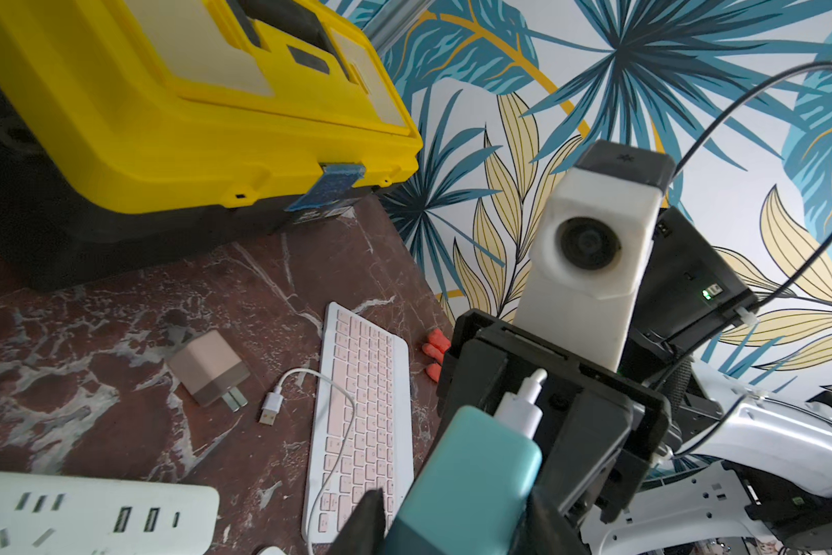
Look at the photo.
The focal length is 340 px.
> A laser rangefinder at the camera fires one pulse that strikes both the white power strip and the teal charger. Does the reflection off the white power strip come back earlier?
no
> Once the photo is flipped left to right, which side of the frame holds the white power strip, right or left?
right
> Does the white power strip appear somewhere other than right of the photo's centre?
yes
